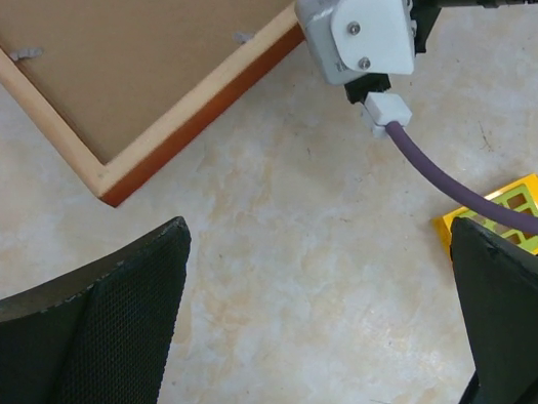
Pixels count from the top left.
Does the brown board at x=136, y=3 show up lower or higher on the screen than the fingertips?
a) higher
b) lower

a

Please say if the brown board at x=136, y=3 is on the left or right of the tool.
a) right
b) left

b

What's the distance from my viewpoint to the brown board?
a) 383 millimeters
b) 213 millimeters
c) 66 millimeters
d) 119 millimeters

a

